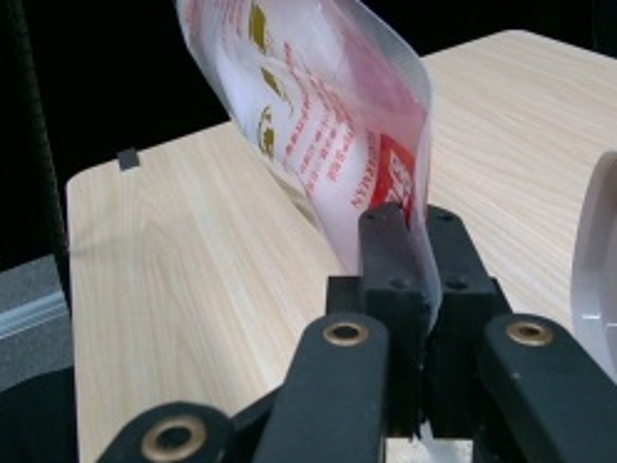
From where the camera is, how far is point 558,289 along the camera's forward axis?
33.0 centimetres

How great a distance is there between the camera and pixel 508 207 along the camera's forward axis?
1.324 ft

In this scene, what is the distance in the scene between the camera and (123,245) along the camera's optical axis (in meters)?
0.474

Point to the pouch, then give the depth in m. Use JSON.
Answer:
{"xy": [304, 75], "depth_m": 0.127}

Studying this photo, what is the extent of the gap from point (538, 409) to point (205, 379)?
0.301m

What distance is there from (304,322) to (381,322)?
279 mm

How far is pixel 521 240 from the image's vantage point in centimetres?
37.2

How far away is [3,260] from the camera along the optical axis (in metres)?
1.401

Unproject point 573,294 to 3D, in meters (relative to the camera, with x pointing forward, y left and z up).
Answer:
(0.175, -0.089, -0.021)

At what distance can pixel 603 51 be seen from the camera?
1.446 meters

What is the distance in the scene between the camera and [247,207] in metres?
0.478

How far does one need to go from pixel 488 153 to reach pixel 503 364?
0.438m

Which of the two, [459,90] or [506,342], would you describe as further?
[459,90]

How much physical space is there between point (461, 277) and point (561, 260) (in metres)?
0.303

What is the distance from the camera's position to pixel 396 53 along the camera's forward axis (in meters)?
0.094

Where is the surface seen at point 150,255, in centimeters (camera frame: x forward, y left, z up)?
(45.2, 12.6, -1.9)

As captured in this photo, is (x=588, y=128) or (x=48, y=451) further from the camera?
(x=588, y=128)
